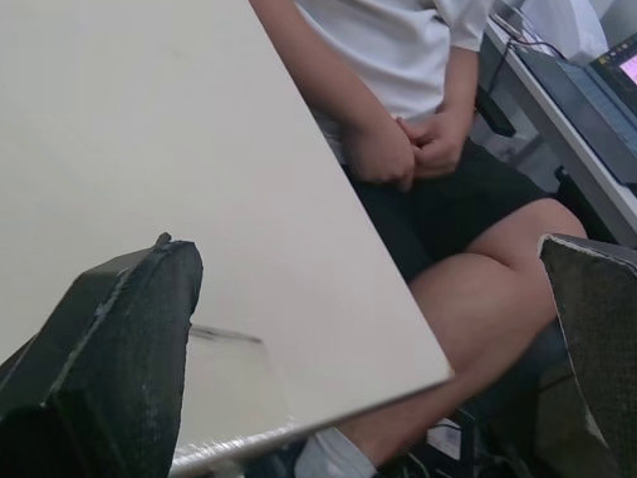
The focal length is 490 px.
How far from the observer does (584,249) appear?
8.4 cm

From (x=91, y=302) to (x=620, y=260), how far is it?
7.8 centimetres

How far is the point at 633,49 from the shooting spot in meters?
1.103

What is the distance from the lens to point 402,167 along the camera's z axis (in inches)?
26.84

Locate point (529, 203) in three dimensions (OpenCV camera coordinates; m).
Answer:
(0.291, -0.048, 0.666)

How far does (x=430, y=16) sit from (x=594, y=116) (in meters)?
0.428

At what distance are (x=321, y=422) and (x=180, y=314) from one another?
0.113 metres

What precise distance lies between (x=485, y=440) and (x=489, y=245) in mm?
444

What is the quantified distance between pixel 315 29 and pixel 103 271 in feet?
2.175

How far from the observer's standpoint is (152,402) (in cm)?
7.3

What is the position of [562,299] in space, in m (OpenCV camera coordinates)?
(0.048, 0.012, 0.093)

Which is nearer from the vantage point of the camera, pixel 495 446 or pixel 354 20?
pixel 354 20

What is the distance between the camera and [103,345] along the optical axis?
2.44 inches

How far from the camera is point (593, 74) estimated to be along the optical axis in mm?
1140

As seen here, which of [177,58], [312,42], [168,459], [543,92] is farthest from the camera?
[543,92]

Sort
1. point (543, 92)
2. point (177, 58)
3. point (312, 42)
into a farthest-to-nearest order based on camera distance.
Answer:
point (543, 92) > point (312, 42) > point (177, 58)

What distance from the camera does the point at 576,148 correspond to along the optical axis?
2.619 ft

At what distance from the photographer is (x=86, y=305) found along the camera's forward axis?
6.6 cm

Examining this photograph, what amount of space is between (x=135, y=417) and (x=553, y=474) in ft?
3.360

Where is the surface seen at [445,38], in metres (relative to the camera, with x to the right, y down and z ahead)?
(0.191, -0.302, 0.737)

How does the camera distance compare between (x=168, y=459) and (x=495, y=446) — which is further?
(x=495, y=446)

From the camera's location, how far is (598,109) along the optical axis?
0.956m

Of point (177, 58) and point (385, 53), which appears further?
point (385, 53)
